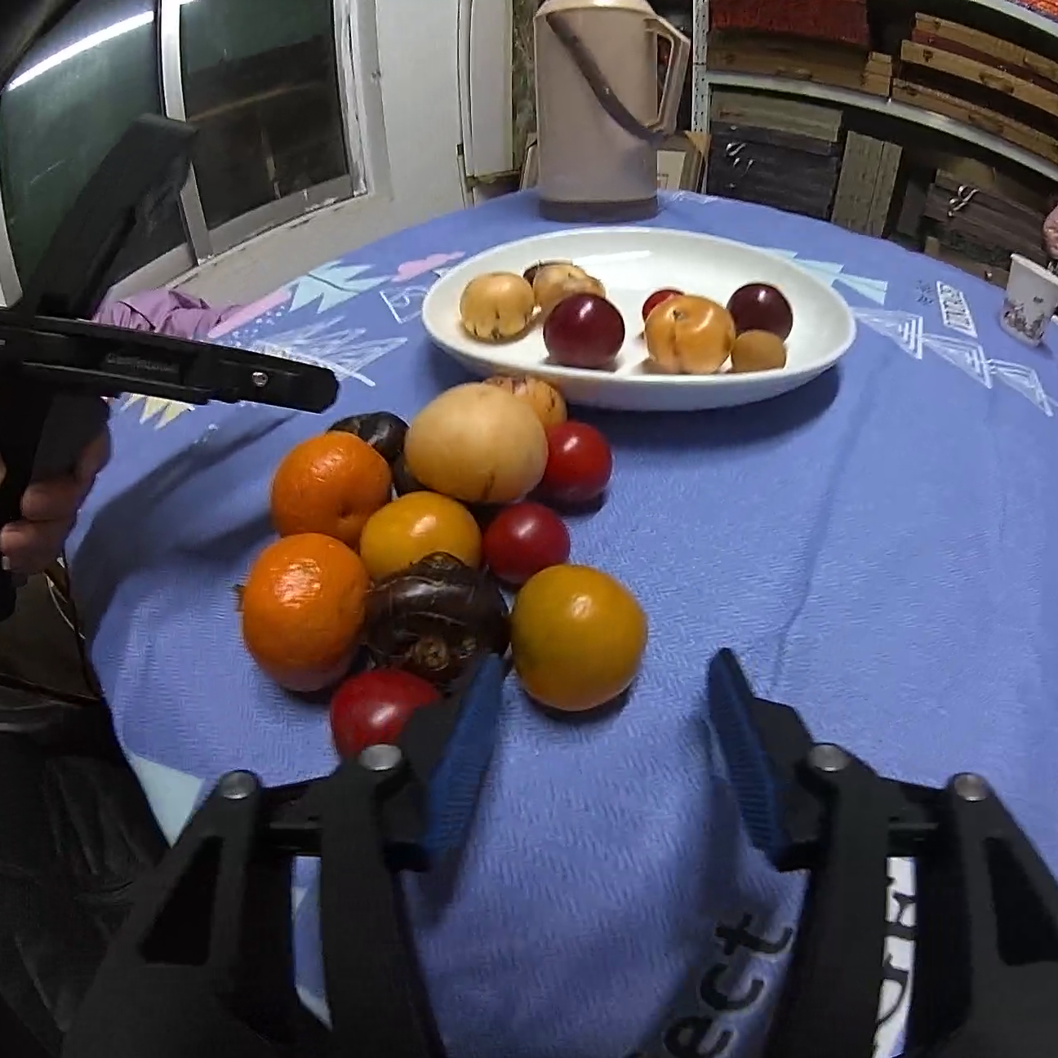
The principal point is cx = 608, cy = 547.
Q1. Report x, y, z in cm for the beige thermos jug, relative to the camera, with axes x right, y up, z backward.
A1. (0.1, 48.6, -41.1)

